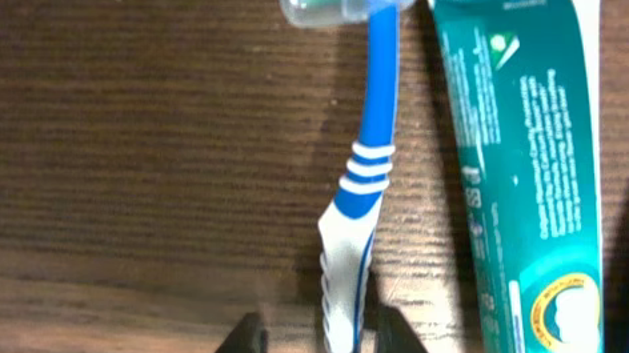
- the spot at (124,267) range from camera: 9.8 cm
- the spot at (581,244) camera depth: 8.0 cm
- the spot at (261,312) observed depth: 10.1 cm
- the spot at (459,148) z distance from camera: 8.3 cm
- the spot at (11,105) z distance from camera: 9.0 cm
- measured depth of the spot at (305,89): 9.0 cm
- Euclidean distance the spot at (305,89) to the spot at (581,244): 6.0 cm
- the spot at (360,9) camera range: 7.8 cm
